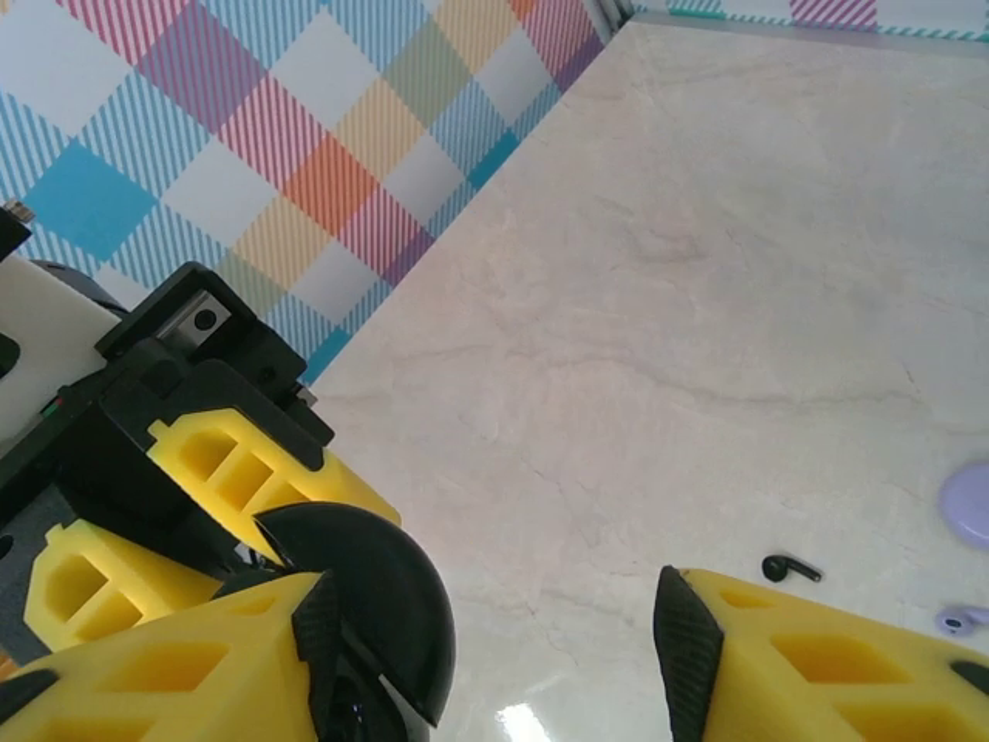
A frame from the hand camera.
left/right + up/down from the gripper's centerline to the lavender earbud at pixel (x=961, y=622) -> Right: 24.8 centimetres, down: 18.6 centimetres
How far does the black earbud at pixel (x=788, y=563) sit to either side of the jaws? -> Right: 18.7 centimetres
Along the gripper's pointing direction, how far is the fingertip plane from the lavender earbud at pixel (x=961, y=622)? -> 16.1 centimetres
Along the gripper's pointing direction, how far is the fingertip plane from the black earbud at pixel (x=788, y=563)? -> 22.1 centimetres
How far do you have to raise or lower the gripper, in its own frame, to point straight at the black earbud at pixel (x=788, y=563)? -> Down: 20.3 centimetres
